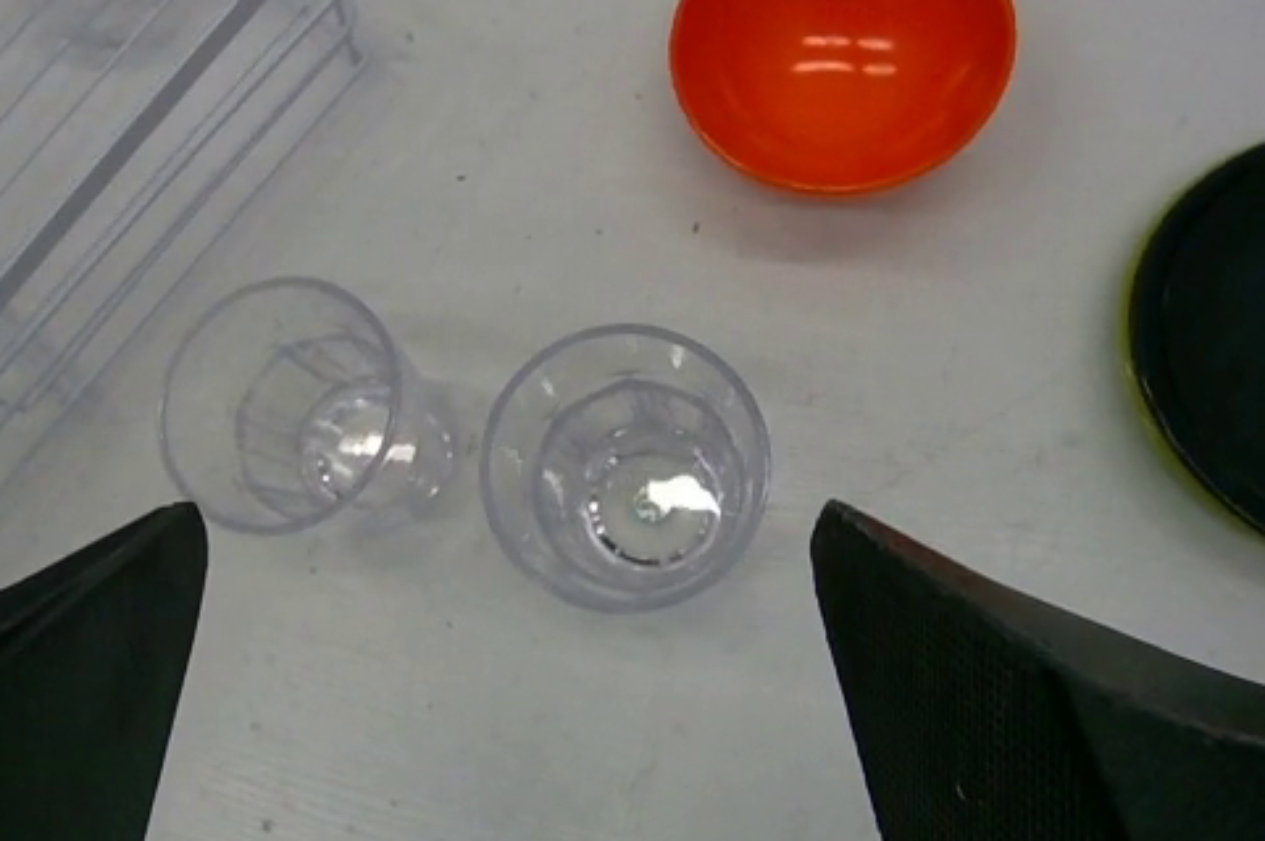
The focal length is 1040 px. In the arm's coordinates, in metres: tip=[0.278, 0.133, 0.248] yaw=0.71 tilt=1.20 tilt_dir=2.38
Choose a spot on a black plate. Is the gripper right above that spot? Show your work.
Black plate: at (1253, 340)
Spot straight below the gripper: (677, 627)
Error right in the picture ≈ 0.187 m
Error up in the picture ≈ 0.082 m
Picture right, in the arm's axes = (cos(yaw), sin(yaw)) = (cos(0.71), sin(0.71)) = (0.758, 0.652)
Picture up, in the arm's axes = (-sin(yaw), cos(yaw)) = (-0.652, 0.758)
Move = error right × picture right + error up × picture up = 0.187 × (0.758, 0.652) + 0.082 × (-0.652, 0.758) = (0.088, 0.184) m
Target = tip + move = (0.278, 0.133) + (0.088, 0.184) = (0.366, 0.317) m
Length of the move = √(0.088² + 0.184²) = 0.204 m
Lined up (within 0.02 m)? 0.204 ≥ 0.02, so no
